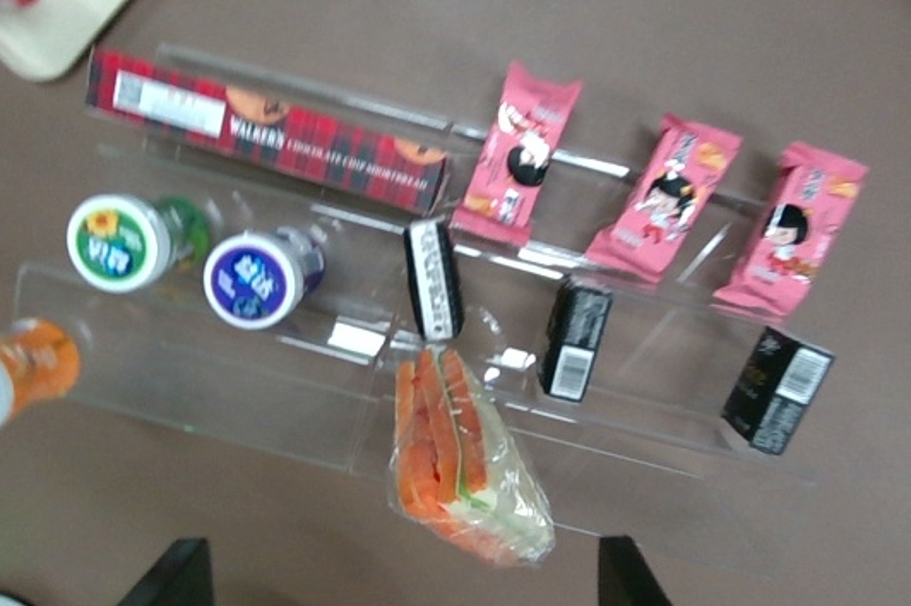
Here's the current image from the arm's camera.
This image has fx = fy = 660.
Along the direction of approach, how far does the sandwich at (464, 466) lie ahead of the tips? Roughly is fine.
16 cm
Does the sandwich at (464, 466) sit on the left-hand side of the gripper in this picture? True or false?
False
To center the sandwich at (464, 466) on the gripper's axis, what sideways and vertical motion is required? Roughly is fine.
Right by 1 cm, then down by 4 cm
